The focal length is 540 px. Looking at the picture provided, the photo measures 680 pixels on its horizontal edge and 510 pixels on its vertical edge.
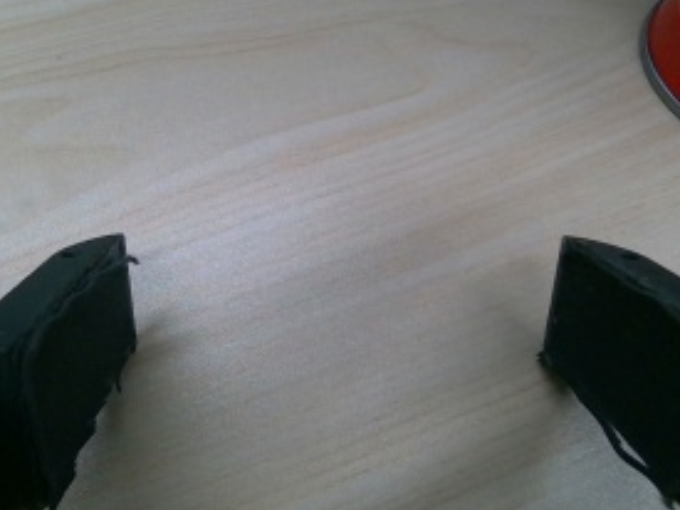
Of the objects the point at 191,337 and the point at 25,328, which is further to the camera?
the point at 191,337

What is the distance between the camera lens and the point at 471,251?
115 mm

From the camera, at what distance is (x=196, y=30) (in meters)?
0.140

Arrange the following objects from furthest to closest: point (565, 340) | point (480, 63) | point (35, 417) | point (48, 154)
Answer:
point (480, 63)
point (48, 154)
point (565, 340)
point (35, 417)

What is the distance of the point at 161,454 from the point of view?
0.302ft

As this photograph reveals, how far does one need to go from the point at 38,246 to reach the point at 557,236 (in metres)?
0.110

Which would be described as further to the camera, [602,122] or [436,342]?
[602,122]

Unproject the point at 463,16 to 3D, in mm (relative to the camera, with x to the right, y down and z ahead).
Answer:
(34, -66, 149)

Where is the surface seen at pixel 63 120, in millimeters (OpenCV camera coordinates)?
(-67, -32, 123)

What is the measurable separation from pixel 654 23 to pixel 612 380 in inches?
4.35

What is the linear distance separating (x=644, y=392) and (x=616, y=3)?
128 mm

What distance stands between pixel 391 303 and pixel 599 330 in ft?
0.129

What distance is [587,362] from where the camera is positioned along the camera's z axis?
0.272 feet

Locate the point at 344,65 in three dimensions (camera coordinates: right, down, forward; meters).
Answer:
(0.001, -0.049, 0.137)

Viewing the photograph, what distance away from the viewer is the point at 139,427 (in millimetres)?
94

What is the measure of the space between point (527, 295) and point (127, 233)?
8.4 cm

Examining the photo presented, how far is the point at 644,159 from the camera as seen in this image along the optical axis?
0.427ft

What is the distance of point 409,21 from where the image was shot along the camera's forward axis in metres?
0.147

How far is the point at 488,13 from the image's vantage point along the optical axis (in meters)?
0.150

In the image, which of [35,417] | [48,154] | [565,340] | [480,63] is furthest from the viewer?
[480,63]

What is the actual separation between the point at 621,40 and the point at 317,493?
5.45 inches

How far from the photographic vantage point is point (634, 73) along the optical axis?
143mm

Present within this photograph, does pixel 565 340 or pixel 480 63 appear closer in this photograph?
pixel 565 340
